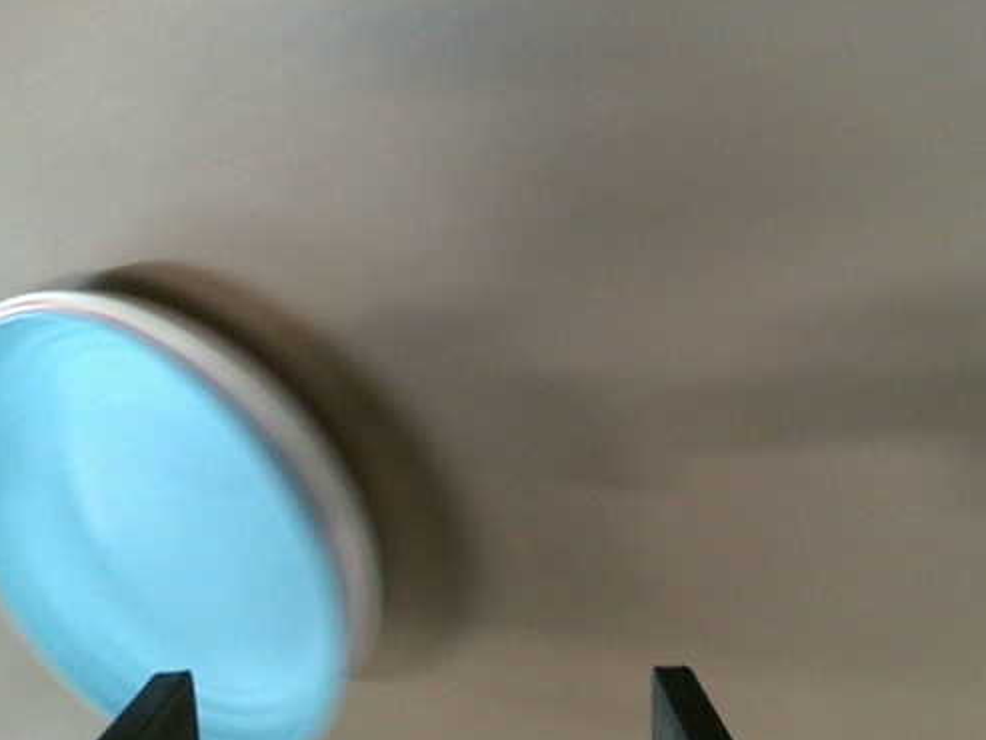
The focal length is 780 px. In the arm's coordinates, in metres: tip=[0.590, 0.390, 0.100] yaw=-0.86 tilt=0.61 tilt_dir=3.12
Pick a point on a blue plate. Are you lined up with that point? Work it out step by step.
Blue plate: pixel (133, 537)
Where the gripper would land if it went straight down: (577, 433)
Gap right in the image ≈ -0.182 m
Gap up in the image ≈ -0.085 m
Image right, in the arm's axes = (cos(yaw), sin(yaw)) = (cos(-0.86), sin(-0.86)) = (0.652, -0.758)
Image up, in the arm's axes = (-sin(yaw), cos(yaw)) = (0.758, 0.652)
Move = gap right × image right + gap up × image up = -0.182 × (0.652, -0.758) + (-0.085) × (0.758, 0.652) = (-0.183, 0.083) m
New position = tip + move = (0.590, 0.390) + (-0.183, 0.083) = (0.407, 0.473) m
Length of the move = √((-0.183)² + 0.083²) = 0.201 m
Lined up (within 0.02 m)? 0.201 ≥ 0.02, so no
